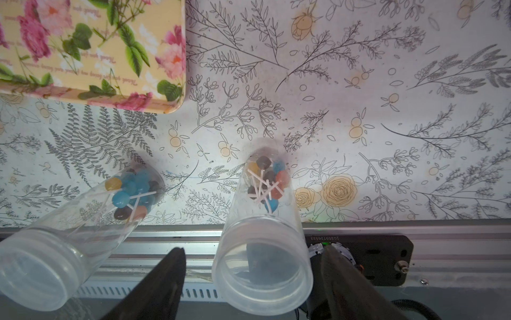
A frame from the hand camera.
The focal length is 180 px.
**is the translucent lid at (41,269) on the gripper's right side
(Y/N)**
N.

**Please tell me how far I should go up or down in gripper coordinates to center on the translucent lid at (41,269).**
2.1 cm down.

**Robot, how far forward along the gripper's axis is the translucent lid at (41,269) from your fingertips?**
About 0.7 cm.

